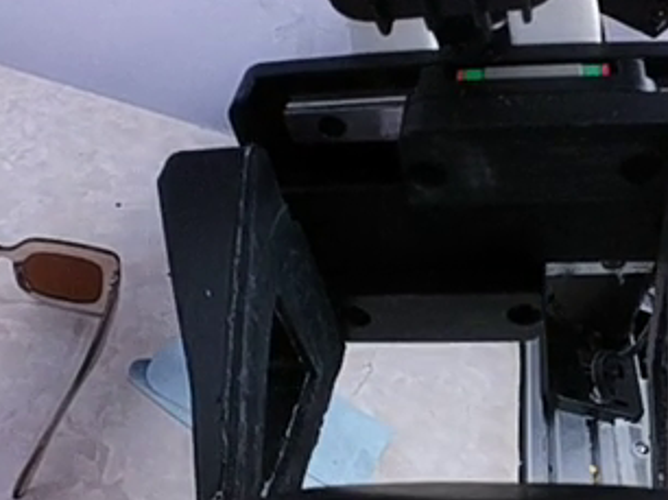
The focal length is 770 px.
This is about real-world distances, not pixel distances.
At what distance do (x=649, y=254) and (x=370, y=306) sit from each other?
0.06 metres

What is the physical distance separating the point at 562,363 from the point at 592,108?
0.40 m

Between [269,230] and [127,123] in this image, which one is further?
[127,123]

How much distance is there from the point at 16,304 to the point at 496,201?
1.232 ft

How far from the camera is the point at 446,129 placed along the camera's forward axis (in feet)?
0.43

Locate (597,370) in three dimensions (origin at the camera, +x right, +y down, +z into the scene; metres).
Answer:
(0.174, 0.081, 0.490)

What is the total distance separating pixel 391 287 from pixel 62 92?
588 mm

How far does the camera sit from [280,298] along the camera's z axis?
0.14m

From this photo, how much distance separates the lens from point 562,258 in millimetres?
155

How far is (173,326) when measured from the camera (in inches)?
18.06

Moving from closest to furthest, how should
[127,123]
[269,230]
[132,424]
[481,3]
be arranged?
[481,3] < [269,230] < [132,424] < [127,123]

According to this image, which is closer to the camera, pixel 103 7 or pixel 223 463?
pixel 223 463

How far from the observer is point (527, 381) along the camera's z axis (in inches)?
19.25

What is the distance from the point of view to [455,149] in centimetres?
13.3

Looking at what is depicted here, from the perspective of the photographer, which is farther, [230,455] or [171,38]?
[171,38]

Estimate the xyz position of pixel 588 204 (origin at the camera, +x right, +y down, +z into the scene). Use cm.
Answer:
(4.8, -0.9, 14.1)

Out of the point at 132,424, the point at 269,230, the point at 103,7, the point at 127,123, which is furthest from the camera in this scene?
the point at 103,7

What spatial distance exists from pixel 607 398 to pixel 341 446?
183 mm

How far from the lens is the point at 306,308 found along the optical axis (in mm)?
159

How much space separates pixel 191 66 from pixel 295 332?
0.64 m

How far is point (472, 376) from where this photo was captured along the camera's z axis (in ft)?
1.58

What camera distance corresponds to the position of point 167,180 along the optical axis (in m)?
0.14

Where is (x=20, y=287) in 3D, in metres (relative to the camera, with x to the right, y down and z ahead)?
(-0.186, 0.022, 0.432)
